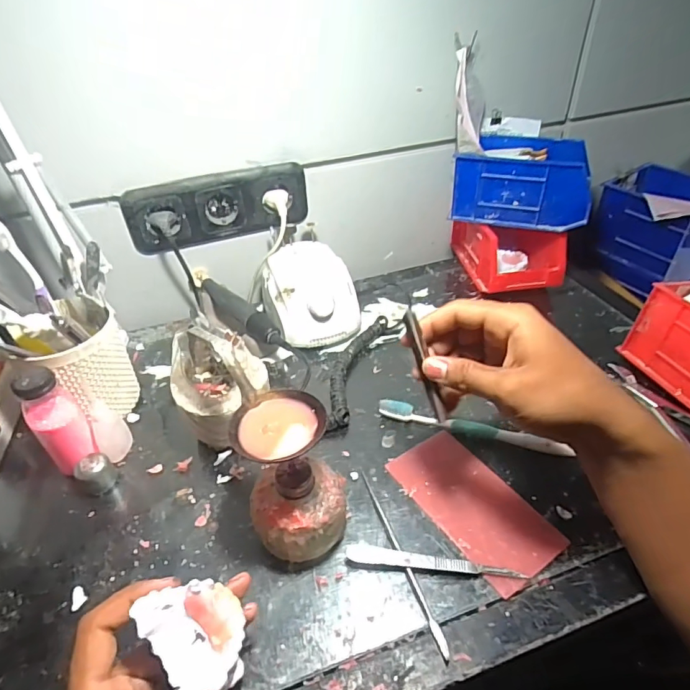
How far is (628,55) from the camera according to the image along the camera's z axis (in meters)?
0.867

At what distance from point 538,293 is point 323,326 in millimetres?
325

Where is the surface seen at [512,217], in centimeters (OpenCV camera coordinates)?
(21.3, -16.2, 60.2)

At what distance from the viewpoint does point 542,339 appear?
315 millimetres

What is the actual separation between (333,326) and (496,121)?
36.6 centimetres

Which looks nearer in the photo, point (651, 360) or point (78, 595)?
point (78, 595)

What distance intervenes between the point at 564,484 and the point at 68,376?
17.76 inches

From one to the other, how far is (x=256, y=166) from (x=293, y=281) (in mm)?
150

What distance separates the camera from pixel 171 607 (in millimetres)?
271

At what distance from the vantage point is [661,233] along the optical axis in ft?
2.221

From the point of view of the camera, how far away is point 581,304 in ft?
2.023

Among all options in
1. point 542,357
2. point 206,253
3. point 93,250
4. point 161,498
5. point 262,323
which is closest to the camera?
point 542,357

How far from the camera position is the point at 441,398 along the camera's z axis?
0.362 m

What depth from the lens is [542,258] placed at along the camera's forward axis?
63.3 cm

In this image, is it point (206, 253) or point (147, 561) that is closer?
point (147, 561)

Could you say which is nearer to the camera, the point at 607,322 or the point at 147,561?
the point at 147,561

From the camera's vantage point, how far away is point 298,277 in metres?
0.564

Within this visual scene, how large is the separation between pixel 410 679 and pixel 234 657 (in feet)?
0.422

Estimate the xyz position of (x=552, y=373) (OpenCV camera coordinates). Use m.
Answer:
(0.134, 0.019, 0.306)

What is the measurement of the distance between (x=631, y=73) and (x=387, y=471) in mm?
911

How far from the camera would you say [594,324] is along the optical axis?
0.575 meters

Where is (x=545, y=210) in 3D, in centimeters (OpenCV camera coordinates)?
(24.4, -16.4, 57.6)

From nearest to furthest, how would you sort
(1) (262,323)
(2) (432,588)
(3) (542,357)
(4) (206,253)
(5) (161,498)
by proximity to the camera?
1. (3) (542,357)
2. (2) (432,588)
3. (5) (161,498)
4. (1) (262,323)
5. (4) (206,253)
